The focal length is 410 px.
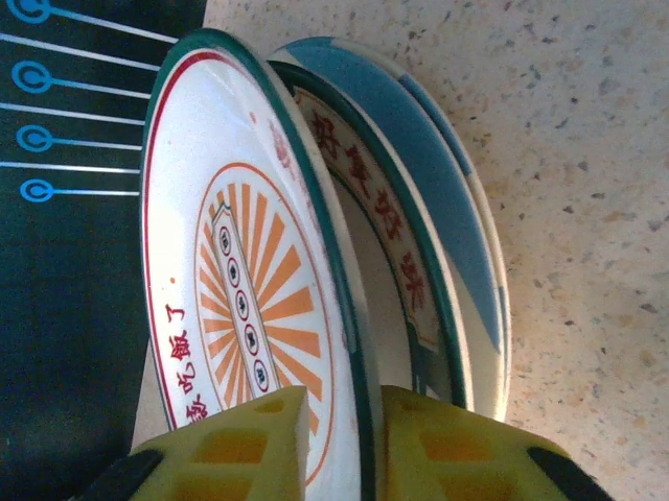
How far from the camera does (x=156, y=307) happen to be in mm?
206

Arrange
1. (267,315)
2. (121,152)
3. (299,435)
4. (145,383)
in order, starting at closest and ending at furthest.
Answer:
(299,435), (267,315), (121,152), (145,383)

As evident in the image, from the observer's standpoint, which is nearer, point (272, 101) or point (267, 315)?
point (272, 101)

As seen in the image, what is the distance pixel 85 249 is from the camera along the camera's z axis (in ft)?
1.00

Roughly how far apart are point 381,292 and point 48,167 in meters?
0.26

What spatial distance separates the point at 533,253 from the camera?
103mm

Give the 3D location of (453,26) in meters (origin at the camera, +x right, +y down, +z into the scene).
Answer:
(0.033, -0.065, 0.115)

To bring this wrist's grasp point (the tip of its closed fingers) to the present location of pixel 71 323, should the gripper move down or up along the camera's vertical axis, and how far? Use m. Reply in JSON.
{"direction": "down", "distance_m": 0.023}

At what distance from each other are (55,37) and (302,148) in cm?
22.5

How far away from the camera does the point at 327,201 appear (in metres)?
0.07

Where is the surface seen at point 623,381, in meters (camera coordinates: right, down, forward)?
(0.064, 0.028, 0.090)

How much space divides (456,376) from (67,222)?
29.7 cm

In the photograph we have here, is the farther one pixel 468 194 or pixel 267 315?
pixel 267 315

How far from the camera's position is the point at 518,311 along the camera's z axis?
0.11 m

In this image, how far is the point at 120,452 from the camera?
0.51 m

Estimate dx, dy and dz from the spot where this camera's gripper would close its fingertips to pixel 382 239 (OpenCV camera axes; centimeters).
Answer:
(1.0, -3.8, 0.5)

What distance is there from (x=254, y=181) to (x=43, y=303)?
0.902 feet

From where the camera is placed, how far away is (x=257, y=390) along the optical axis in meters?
0.16

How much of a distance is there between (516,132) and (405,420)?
76 millimetres

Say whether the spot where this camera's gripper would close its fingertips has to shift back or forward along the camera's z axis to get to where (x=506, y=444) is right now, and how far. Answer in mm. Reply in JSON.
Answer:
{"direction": "back", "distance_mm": 28}

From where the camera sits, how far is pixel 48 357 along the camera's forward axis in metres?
0.35

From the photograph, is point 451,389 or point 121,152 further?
point 121,152

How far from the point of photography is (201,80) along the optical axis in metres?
0.13

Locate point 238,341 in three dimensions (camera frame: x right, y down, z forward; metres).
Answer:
(-0.041, 0.037, 0.172)

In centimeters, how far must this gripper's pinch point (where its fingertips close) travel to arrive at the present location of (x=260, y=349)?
7.0

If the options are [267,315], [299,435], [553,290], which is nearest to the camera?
[299,435]
